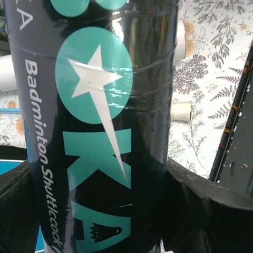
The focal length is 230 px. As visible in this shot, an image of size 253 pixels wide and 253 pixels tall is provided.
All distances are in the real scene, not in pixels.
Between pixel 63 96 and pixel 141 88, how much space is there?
0.082 feet

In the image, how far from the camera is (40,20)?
0.063 m

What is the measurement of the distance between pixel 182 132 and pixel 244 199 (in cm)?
30.7

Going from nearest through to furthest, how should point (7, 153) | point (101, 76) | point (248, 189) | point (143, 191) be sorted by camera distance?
point (101, 76) → point (143, 191) → point (248, 189) → point (7, 153)

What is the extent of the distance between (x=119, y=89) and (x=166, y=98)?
0.021m

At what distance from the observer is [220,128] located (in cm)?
37.3

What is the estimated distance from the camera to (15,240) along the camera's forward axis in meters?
0.080

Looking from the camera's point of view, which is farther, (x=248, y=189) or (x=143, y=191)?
(x=248, y=189)

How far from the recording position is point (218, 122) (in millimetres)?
377

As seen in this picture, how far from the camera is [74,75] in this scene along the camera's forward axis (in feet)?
0.222

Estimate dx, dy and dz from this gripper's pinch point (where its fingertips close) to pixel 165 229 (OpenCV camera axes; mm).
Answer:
(35, 32, -33)

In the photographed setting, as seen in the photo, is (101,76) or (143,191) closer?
(101,76)

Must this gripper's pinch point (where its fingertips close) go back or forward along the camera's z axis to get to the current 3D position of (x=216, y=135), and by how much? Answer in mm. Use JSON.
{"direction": "forward", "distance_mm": 223}

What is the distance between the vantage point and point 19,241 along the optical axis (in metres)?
0.085

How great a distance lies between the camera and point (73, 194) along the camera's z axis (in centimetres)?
8.4

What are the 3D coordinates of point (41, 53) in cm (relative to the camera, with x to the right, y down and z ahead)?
(-2.6, -2.2, 6.7)

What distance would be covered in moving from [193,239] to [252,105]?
1.158ft

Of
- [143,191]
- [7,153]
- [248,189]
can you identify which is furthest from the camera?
[7,153]

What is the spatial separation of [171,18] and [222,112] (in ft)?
1.109

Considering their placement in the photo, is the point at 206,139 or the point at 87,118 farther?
the point at 206,139

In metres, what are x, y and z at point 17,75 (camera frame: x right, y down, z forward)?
(-0.038, -0.018, 0.076)

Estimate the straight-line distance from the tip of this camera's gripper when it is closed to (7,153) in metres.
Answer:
0.327

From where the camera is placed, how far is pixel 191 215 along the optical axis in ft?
0.266

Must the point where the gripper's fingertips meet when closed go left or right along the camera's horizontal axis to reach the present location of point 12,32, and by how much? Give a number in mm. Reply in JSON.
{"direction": "left", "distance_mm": 21}

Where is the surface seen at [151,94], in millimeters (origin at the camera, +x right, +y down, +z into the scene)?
(8, -10, 76)

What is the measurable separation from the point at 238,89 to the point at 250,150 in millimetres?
103

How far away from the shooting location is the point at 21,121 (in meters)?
0.424
